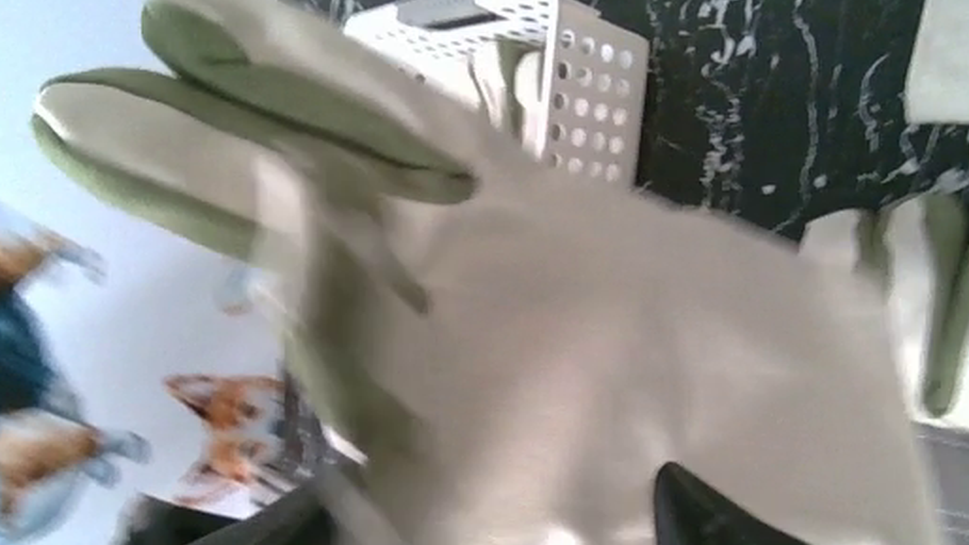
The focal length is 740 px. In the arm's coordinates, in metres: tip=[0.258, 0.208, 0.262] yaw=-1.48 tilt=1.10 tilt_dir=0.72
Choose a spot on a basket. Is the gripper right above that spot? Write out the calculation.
Basket: at (596, 63)
Spot straight below the gripper: (947, 409)
Gap right in the image ≈ -0.155 m
Gap up in the image ≈ 0.170 m
Image right, in the arm's axes = (cos(yaw), sin(yaw)) = (cos(-1.48), sin(-1.48)) = (0.091, -0.996)
Image up, in the arm's axes = (-sin(yaw), cos(yaw)) = (0.996, 0.091)
Move = gap right × image right + gap up × image up = -0.155 × (0.091, -0.996) + 0.170 × (0.996, 0.091) = (0.155, 0.170) m
Goal = tip + move = (0.258, 0.208) + (0.155, 0.170) = (0.413, 0.378) m
Length of the move = √(0.155² + 0.170²) = 0.230 m
Lined up (within 0.02 m)? 0.230 ≥ 0.02, so no
